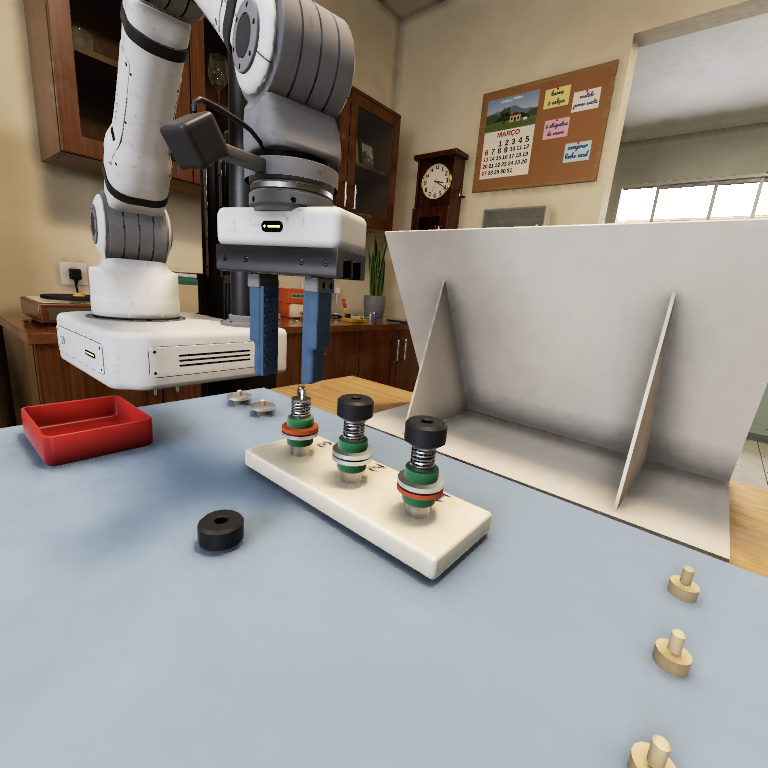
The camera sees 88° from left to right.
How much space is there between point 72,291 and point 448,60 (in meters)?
2.308

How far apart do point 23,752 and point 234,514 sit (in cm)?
14.2

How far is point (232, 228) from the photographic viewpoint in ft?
1.007

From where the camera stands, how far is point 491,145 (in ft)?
7.176

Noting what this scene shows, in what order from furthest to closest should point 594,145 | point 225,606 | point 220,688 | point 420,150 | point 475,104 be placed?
point 420,150 > point 475,104 > point 594,145 > point 225,606 > point 220,688

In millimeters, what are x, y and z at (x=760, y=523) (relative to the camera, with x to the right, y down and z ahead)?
(360, 133, 381)

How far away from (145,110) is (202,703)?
69.5 cm

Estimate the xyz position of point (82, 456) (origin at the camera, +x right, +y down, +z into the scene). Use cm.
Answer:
(-28.2, 6.8, 37.3)

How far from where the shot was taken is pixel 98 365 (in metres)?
0.608

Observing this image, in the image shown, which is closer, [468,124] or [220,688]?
[220,688]

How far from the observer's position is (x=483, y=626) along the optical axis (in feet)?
0.735

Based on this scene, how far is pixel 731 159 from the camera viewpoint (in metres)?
3.537

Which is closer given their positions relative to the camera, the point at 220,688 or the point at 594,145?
the point at 220,688

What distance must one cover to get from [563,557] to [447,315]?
0.343m

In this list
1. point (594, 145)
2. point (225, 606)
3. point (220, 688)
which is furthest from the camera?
point (594, 145)

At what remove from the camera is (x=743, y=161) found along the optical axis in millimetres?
3490

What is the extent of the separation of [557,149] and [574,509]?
217.6 cm

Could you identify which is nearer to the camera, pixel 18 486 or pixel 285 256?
pixel 285 256

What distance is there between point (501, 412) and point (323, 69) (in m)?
0.489

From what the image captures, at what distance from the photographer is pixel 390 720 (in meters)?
0.172

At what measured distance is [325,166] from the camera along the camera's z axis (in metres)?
0.285

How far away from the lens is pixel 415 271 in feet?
1.812

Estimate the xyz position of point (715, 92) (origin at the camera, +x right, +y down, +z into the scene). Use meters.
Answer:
(2.482, -2.182, 2.984)
